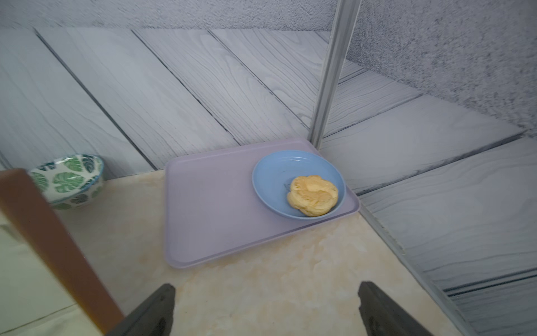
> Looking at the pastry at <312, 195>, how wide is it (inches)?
About 3 in.
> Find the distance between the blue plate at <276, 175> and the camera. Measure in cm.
About 42 cm.
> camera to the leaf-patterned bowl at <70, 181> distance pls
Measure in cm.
About 36 cm.
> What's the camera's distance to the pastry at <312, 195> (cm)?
About 35 cm.
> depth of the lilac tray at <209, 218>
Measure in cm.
About 34 cm.
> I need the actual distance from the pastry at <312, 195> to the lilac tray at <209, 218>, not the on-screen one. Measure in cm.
About 19 cm.
